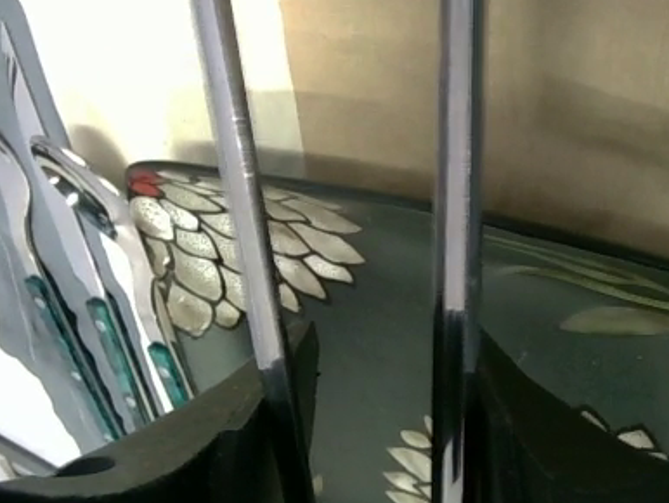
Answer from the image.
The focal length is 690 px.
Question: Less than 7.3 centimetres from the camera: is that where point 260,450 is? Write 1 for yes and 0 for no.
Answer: 0

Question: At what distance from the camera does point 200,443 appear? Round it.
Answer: 8 centimetres

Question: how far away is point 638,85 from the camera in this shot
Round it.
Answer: 13 centimetres

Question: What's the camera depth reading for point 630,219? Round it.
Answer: 14 centimetres

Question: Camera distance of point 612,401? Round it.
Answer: 17 centimetres

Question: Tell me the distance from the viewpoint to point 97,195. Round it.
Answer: 24 centimetres

